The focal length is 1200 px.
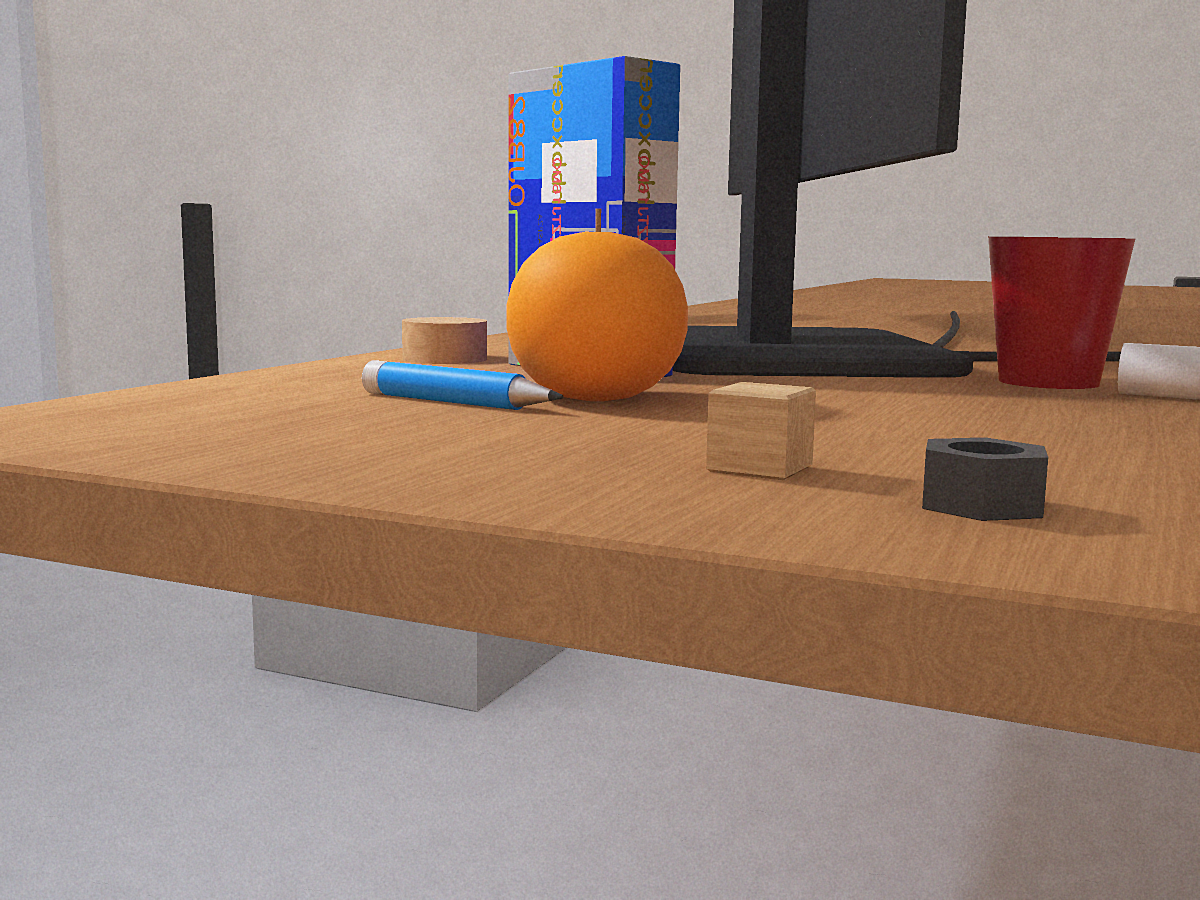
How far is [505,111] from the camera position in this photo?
321.3cm

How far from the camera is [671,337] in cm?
51.6

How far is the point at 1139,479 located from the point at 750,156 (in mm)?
400

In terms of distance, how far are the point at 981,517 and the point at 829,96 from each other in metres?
0.371

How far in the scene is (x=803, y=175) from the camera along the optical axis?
699mm

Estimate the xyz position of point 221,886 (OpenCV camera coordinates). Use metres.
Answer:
(-0.411, 0.474, 1.305)

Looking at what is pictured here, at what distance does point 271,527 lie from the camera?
33.9 cm

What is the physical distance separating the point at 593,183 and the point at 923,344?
246 mm

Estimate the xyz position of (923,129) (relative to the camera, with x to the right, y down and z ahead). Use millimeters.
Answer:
(126, -125, 468)

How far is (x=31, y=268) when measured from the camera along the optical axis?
2.513 m

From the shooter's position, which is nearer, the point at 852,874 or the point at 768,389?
the point at 768,389

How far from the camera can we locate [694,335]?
774mm

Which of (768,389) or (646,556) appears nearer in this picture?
(646,556)

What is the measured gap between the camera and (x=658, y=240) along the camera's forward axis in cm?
61.6

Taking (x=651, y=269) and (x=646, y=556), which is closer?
(x=646, y=556)

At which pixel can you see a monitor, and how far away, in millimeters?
(818, 125), 659 millimeters

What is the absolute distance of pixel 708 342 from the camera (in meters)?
0.726

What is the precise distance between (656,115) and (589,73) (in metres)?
0.040

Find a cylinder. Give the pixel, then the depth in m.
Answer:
(444,340), 0.678 m
